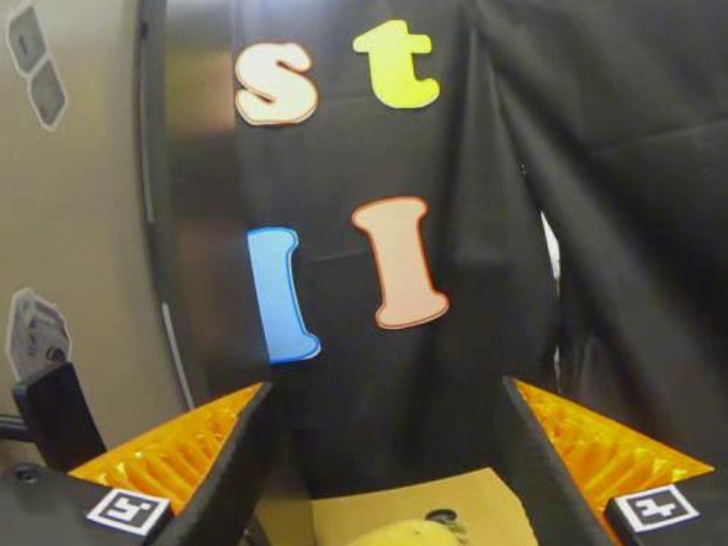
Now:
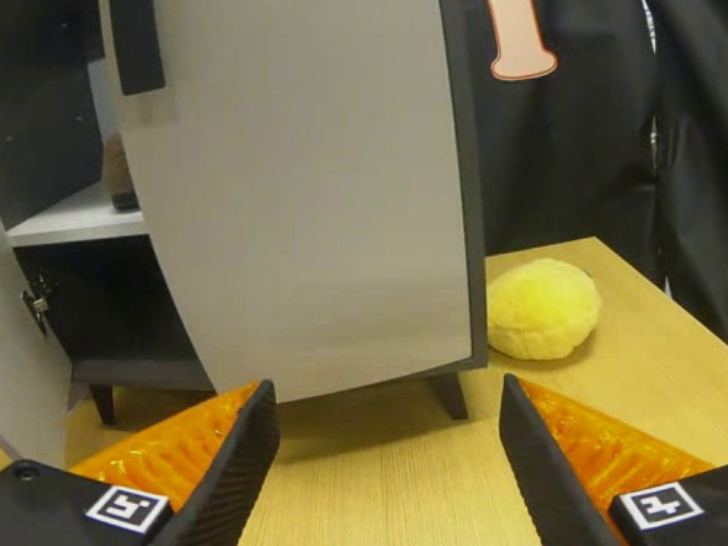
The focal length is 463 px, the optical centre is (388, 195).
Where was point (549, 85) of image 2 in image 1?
[441, 328]
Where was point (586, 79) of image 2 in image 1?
[482, 317]
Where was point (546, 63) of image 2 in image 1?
[436, 306]
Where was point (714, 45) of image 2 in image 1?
[617, 273]
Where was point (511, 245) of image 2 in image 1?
[401, 481]
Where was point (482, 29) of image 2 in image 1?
[367, 276]
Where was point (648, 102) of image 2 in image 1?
[550, 333]
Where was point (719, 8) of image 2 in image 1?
[623, 230]
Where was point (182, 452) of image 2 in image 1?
on the gripper
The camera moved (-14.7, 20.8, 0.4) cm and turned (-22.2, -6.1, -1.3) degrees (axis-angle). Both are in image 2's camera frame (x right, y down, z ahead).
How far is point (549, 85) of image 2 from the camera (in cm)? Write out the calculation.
In image 1: (441, 328)
Lens distortion: too large to triangulate
Estimated depth ≈ 94.8 cm
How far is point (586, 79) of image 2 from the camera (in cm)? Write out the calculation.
In image 1: (482, 317)
Lens distortion: too large to triangulate
Estimated depth ≈ 92.4 cm
